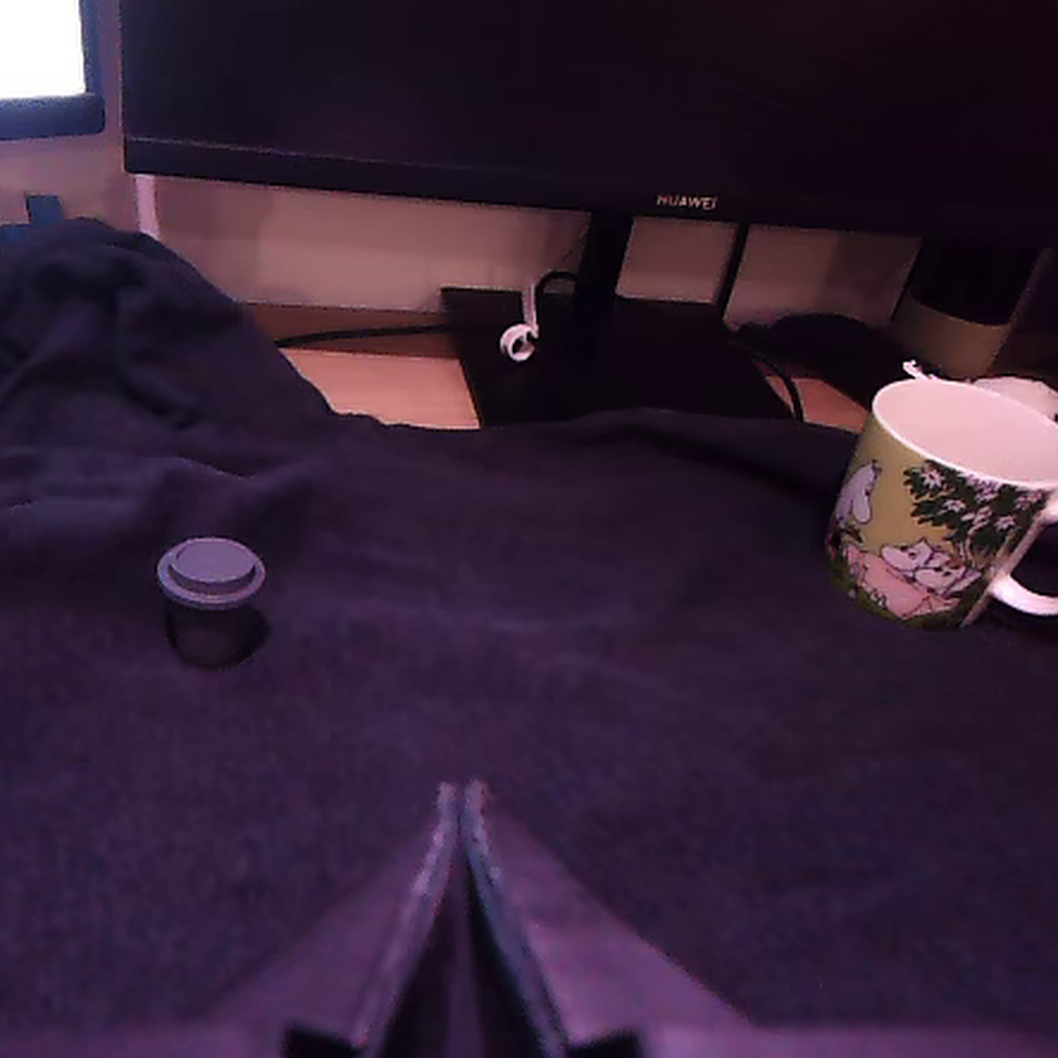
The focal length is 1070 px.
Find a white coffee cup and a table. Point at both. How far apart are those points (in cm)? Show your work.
White coffee cup: pixel (961, 506), depth ≈ 41.8 cm
Table: pixel (646, 716), depth ≈ 38.9 cm
Difference across the image ≈ 14.9 cm
Depth difference = 41.8 - 38.9 = 2.9 cm
Distance = √(difference across the image² + depth difference²) = √(14.9² + 2.9²) = 15.2 cm
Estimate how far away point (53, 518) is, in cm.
38.9
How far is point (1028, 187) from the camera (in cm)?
54.6
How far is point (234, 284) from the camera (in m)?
0.66
